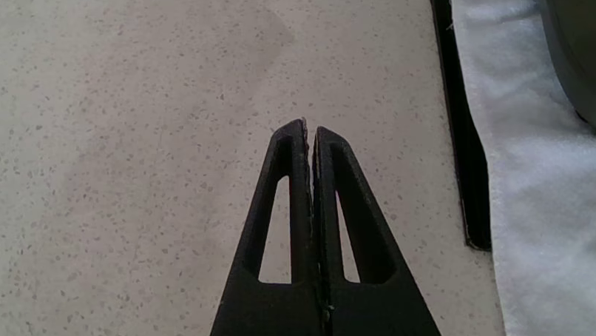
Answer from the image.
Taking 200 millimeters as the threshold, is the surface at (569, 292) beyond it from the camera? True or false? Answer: True
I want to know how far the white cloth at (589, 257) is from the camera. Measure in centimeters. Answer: 32.5 centimeters
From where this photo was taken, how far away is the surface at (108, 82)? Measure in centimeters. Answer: 37.2 centimeters
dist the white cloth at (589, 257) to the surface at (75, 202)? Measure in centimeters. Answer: 34.1 centimeters
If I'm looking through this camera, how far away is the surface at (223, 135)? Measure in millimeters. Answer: 354 millimeters
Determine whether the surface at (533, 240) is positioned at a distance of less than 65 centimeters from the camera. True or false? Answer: True
